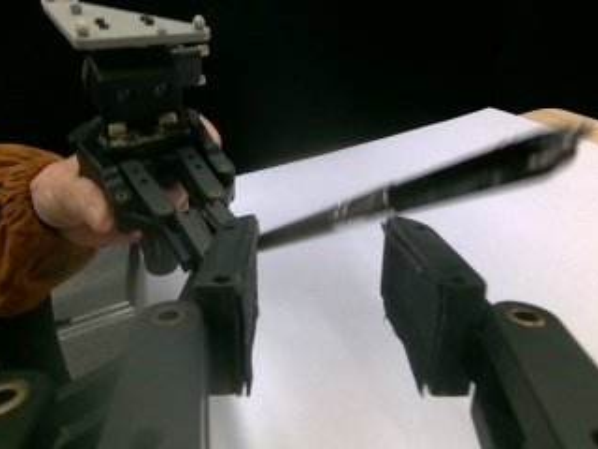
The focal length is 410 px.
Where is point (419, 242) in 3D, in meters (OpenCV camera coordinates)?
(0.026, 0.004, 0.090)

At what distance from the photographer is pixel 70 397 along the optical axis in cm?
5.9

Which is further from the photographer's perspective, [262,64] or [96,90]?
[262,64]

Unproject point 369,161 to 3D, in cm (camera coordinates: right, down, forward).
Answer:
(8.6, -7.7, 50.2)

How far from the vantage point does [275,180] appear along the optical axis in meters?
0.498

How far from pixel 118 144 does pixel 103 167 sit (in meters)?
0.018

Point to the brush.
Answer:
(440, 184)

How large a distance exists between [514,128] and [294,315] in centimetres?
39.3

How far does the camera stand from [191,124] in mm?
232

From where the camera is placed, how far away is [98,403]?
0.202ft

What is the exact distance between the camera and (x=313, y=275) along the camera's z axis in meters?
0.339

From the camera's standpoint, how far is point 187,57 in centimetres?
22.1

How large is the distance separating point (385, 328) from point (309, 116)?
0.691 metres

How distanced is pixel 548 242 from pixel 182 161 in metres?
0.289

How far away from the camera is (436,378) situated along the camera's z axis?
0.077m

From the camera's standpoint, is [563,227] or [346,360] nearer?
[346,360]

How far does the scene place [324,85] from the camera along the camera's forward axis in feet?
2.876

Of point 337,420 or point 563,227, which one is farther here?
point 563,227
